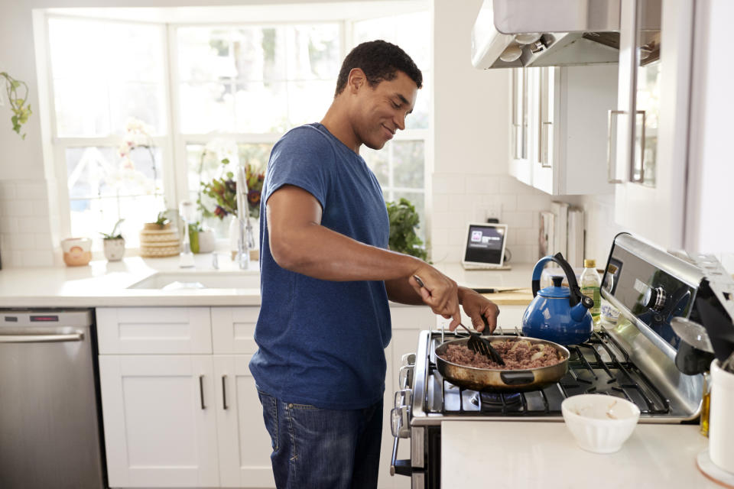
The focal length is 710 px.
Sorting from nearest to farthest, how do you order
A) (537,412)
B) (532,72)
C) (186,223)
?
1. (537,412)
2. (532,72)
3. (186,223)

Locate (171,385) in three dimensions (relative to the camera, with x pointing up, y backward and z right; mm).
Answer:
(-591, -2959, -818)

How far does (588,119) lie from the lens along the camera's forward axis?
2.22 meters

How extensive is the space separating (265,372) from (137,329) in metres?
1.41

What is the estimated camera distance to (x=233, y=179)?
3.68 m

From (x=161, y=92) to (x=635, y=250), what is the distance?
115 inches

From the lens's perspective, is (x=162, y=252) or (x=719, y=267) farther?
(x=162, y=252)

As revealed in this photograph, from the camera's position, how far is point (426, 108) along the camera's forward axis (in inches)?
145

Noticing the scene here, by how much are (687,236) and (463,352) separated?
0.67 m

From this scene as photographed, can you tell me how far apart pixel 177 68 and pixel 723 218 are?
11.2ft

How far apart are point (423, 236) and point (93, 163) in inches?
72.0

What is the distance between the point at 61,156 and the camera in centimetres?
372

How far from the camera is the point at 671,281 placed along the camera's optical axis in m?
1.51

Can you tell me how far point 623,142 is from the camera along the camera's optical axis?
4.00ft

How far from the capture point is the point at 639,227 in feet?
3.88

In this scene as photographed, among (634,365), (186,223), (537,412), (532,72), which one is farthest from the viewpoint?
(186,223)

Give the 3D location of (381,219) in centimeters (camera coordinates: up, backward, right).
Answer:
(6, -182, 4)

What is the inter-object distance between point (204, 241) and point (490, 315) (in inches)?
96.7

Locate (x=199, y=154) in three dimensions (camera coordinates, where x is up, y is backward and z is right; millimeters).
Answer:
(503, -3953, -939)

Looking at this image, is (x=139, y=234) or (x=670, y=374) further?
(x=139, y=234)

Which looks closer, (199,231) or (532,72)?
(532,72)

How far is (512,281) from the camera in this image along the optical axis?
9.85ft

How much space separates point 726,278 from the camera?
1345mm
